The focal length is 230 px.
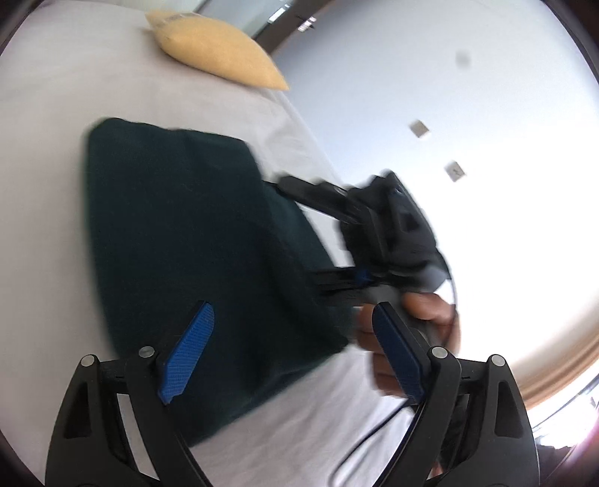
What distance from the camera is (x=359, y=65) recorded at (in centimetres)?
139.7

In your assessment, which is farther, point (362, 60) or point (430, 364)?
point (362, 60)

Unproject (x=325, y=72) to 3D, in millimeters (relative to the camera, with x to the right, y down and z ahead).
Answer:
(265, -1461, 1580)

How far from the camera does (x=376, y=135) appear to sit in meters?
1.424

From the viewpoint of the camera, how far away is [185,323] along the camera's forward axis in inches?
3.48

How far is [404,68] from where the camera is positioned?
1199 mm

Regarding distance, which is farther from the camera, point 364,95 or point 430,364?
point 364,95

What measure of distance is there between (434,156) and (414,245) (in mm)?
1431

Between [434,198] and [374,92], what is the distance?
2.914ft

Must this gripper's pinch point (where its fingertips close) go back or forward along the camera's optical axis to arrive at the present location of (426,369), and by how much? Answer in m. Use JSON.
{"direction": "back", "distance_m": 0.069}

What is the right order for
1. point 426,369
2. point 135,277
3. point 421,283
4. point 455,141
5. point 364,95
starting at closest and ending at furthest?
point 426,369, point 135,277, point 421,283, point 455,141, point 364,95

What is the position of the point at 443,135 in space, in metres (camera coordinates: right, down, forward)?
(0.955, -0.687, 1.144)

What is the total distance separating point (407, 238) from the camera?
15.6 cm

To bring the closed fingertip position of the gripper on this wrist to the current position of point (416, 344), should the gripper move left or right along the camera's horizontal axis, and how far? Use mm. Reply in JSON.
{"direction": "right", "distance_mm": 46}

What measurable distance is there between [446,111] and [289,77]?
1451 mm

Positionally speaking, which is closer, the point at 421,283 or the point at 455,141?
the point at 421,283

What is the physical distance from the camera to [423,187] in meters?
1.281

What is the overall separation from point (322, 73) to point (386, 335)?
6.991ft

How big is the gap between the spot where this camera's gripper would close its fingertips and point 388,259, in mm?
84

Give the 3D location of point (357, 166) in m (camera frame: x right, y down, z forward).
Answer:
(0.450, -0.540, 1.541)

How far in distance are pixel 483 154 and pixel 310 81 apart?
150.0 centimetres

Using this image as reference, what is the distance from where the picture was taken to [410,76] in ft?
3.902

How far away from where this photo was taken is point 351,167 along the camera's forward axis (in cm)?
157.1

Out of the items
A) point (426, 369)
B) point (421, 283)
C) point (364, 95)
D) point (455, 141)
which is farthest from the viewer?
point (364, 95)

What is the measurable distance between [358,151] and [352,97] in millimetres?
456

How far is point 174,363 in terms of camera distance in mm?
67

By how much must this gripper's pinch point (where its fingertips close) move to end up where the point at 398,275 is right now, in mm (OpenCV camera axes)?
(82, -10, 38)
